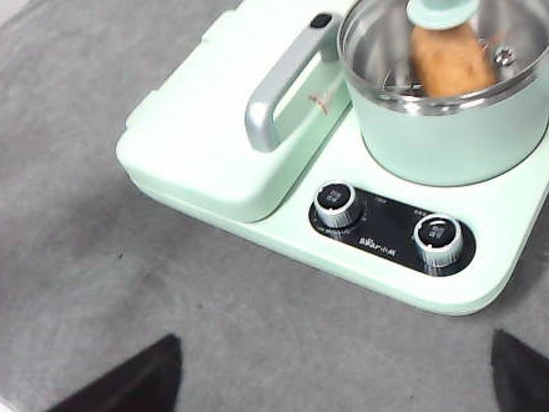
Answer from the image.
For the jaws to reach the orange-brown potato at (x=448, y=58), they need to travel 79 mm right, 33 mm up and 302 mm forward.
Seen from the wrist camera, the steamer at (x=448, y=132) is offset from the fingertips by 77 mm right.
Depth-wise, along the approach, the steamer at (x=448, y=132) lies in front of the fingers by 270 mm.
